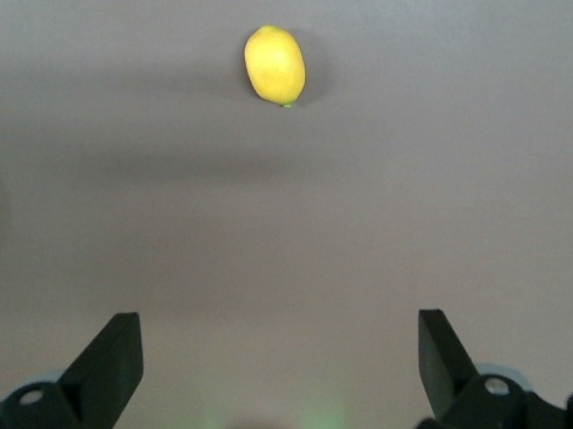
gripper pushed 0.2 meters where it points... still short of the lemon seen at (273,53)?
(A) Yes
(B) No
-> A
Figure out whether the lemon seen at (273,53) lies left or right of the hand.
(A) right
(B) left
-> B
